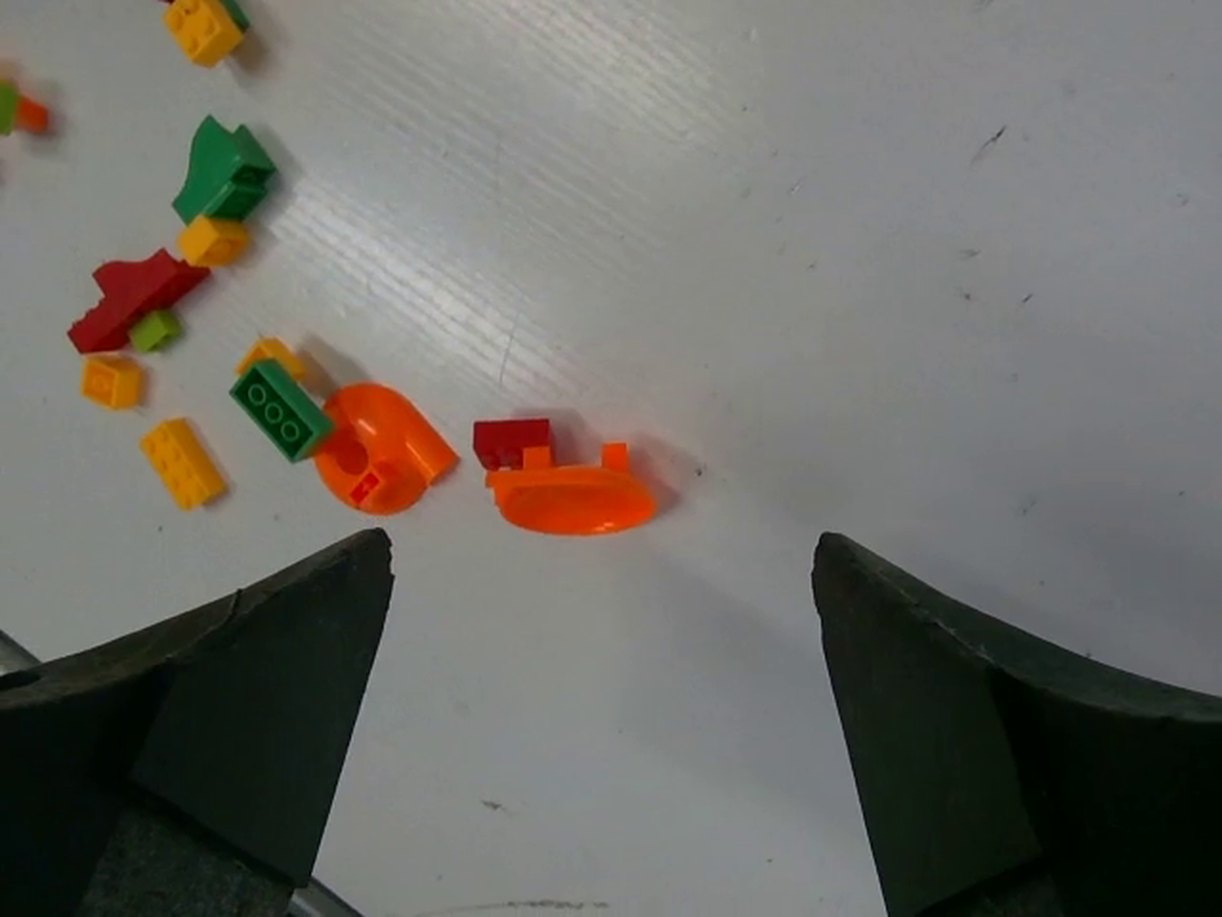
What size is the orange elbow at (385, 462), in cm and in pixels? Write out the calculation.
True span ≈ 4.6 cm
Edge pixels: (326, 403), (421, 498)
Span in the image = √((421 - 326)² + (498 - 403)²) = 134 px
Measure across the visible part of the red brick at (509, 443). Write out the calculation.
True span ≈ 2.4 cm
Edge pixels: (474, 446), (552, 441)
Span in the image = √((552 - 474)² + (446 - 441)²) = 78 px
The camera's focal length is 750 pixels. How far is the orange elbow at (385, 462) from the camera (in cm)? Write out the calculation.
Distance = focal length · true span / span in the image = 750 · 4.6 / 134 = 25.7 cm
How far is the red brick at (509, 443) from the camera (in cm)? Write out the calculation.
Distance = focal length · true span / span in the image = 750 · 2.4 / 78 = 23.1 cm
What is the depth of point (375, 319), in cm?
25.4
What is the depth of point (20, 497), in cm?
31.3
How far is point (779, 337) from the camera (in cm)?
22.3
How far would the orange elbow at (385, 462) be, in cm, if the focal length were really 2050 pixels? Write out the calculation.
Distance = focal length · true span / span in the image = 2050 · 4.6 / 134 = 70.4 cm
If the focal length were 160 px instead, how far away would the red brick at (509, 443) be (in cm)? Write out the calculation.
Distance = focal length · true span / span in the image = 160 · 2.4 / 78 = 4.9 cm
